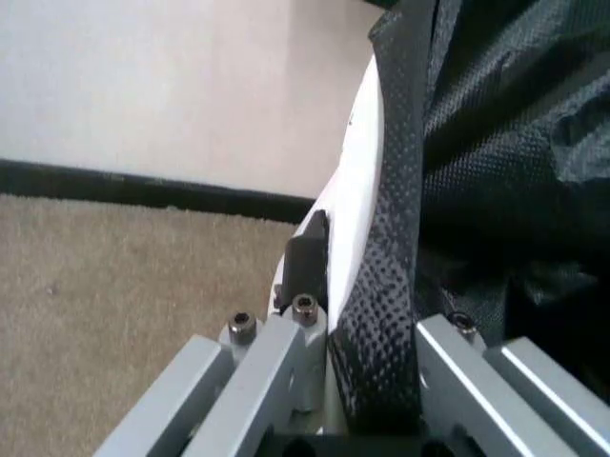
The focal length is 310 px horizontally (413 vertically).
[request] Distance from camera to the surface at (x=148, y=124): does it exceed 26 centimeters?
[reply] Yes
[request] The surface at (x=77, y=313) or the surface at (x=116, y=209): which one is farther away from the camera? Answer in a sentence.
[reply] Ranking the surface at (x=77, y=313) and the surface at (x=116, y=209) by depth, the farther comes out as the surface at (x=116, y=209).
[request] Depth estimate for the surface at (x=125, y=85), please. A rough figure will do. Answer in a sentence.
[reply] Along the camera's viewing axis, the surface at (x=125, y=85) is 43 centimeters out.
[request] What distance separates the surface at (x=28, y=146) from the camera? A rough figure will do. Answer in a sentence.
[reply] The distance between the lens and the surface at (x=28, y=146) is 47 centimeters.
[request] Out of the surface at (x=191, y=370) and the surface at (x=157, y=155), which one is the farther away? Answer in a sentence.
[reply] Between the surface at (x=157, y=155) and the surface at (x=191, y=370), the one that lies farther from the camera is the surface at (x=157, y=155).
